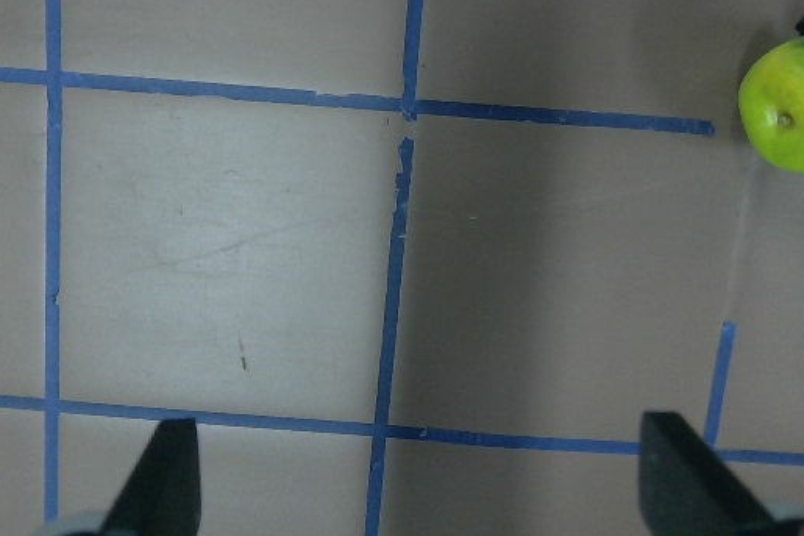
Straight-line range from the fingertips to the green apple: thirty-seven centimetres.
